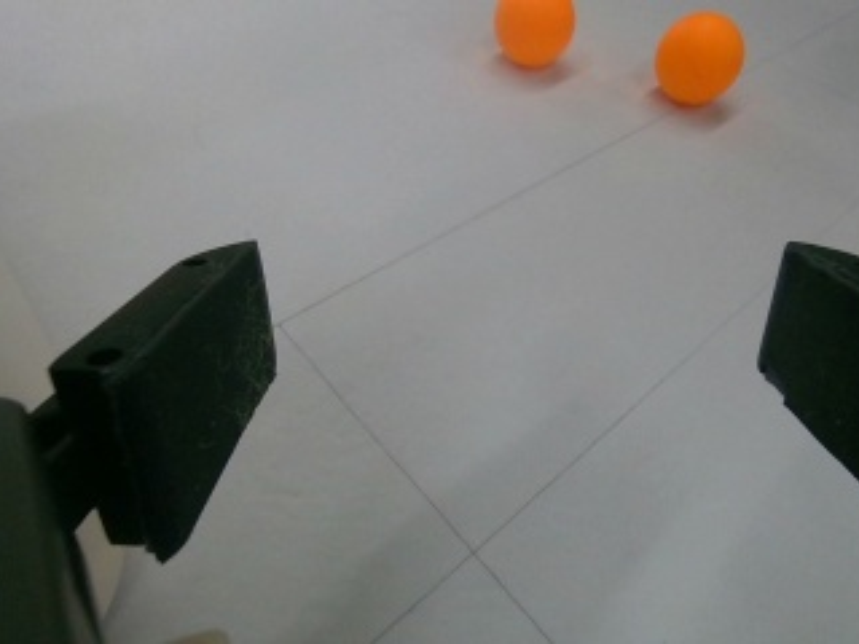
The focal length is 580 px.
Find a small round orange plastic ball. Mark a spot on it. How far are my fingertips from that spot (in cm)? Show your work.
Where the fingertips would meet: pixel (505, 296), depth: about 10.8 cm
Small round orange plastic ball: pixel (540, 38), depth: about 27.7 cm
Ahead = object depth - fingertip depth = 27.7 - 10.8 = 16.9 cm
Right of the fingertips: about 2.4 cm
Down from the fingertips: about -13.1 cm
Straight-line distance = sqrt(ahead^2 + right^2 + down^2) = sqrt(16.9^2 + 2.4^2 + (-13.1)^2) = 21.5 cm
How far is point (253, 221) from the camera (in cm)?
20.9
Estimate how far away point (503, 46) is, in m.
0.29
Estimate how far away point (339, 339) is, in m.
0.18
